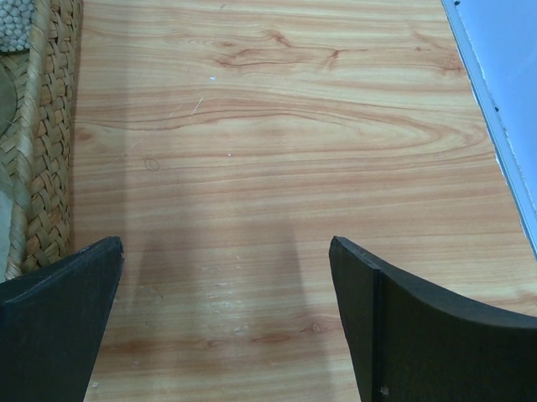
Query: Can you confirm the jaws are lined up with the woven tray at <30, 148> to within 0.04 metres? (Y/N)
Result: N
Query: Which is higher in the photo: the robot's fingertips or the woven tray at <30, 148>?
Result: the woven tray at <30, 148>
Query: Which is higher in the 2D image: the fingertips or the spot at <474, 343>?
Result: the fingertips
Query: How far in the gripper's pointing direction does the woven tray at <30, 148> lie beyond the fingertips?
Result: 2.3 centimetres
